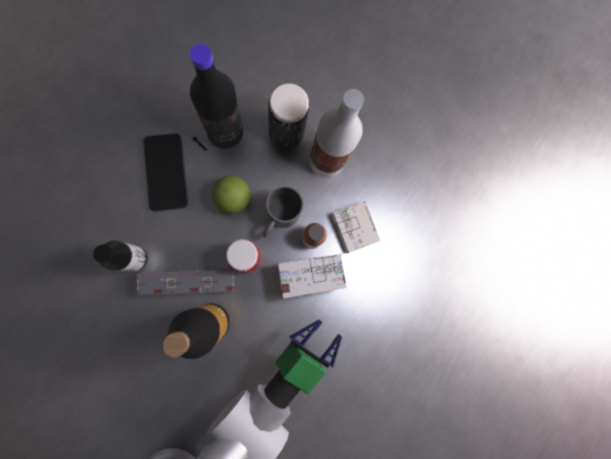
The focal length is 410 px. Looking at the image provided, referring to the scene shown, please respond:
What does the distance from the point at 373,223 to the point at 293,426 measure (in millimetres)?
433

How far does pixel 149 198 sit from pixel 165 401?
1.315ft

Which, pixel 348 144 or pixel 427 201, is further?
pixel 427 201

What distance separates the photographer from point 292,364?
662mm

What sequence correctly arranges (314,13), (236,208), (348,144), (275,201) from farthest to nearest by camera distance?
(314,13)
(275,201)
(236,208)
(348,144)

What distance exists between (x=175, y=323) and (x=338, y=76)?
624 millimetres

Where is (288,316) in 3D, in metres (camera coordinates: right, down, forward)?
(-0.034, 0.178, 0.835)

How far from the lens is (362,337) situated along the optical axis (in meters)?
0.841

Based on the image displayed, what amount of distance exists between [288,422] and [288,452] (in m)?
0.057

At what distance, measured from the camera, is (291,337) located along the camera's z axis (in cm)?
67.5

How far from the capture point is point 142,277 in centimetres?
78.6

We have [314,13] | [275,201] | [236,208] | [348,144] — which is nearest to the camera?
[348,144]

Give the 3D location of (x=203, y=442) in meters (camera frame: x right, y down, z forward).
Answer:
(-0.196, 0.410, 0.792)

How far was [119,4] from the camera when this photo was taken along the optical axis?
2.927 feet

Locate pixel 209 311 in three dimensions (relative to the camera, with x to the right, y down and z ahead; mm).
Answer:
(-159, 135, 678)

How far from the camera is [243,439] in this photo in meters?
0.643

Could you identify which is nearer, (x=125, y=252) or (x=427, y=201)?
(x=125, y=252)

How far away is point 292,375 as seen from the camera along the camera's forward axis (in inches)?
25.99

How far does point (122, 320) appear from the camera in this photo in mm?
809

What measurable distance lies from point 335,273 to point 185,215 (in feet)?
1.086

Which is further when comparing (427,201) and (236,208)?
(427,201)

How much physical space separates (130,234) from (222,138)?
272mm

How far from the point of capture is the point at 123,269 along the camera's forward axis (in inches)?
28.87
